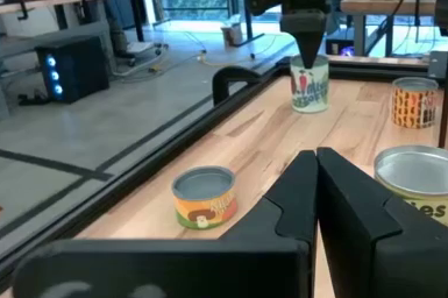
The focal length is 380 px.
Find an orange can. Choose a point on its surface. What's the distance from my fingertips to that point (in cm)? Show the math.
Where the fingertips would meet: at (314, 165), depth ≈ 11.0 cm
Orange can: at (413, 90), depth ≈ 53.3 cm
Ahead = object depth - fingertip depth = 53.3 - 11.0 = 42.3 cm
Right of the fingertips ≈ 18.0 cm
Down from the fingertips ≈ -3.2 cm
Total distance = sqrt(ahead^2 + right^2 + down^2) = sqrt(42.3^2 + 18.0^2 + (-3.2)^2) = 46.1 cm
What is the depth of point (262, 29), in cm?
469.3
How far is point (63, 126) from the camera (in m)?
2.568
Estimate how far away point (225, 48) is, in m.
4.224
